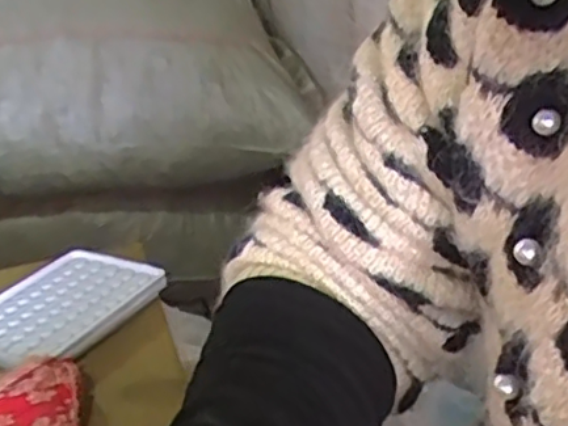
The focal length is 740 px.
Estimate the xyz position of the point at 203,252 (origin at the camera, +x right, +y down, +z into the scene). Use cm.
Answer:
(-16.9, 8.3, 155.7)

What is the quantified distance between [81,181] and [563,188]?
3.738 ft

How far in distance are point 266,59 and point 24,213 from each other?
52.8 centimetres

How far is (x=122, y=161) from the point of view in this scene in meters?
1.270

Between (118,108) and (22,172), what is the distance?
197 millimetres

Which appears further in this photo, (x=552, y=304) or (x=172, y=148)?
(x=172, y=148)

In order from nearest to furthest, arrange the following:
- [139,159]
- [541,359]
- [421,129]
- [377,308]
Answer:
[541,359] → [421,129] → [377,308] → [139,159]

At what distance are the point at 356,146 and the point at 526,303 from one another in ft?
0.369

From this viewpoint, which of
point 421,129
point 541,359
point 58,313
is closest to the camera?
point 541,359

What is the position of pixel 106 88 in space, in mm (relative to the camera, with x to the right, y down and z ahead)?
(-304, -214, 1260)

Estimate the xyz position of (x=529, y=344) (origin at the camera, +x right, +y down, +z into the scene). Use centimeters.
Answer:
(7.0, 3.7, 21.7)

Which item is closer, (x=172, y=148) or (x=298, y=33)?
(x=172, y=148)

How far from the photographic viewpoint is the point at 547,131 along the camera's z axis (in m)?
0.227

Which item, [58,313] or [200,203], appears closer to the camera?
[58,313]

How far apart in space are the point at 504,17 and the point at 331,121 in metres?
0.126

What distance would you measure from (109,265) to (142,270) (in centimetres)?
3.0

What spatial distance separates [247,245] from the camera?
0.359 meters

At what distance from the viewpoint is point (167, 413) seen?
431mm

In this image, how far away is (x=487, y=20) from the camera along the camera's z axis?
0.227m

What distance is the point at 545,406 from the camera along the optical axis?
20.8 centimetres

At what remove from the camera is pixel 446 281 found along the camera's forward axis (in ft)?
1.028

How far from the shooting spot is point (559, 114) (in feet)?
0.734

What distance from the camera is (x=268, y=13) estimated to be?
162.1 centimetres
